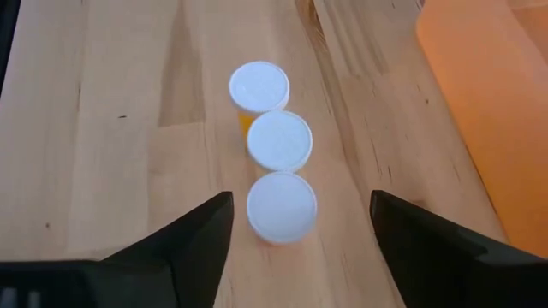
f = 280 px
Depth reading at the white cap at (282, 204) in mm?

101

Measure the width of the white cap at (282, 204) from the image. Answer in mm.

25

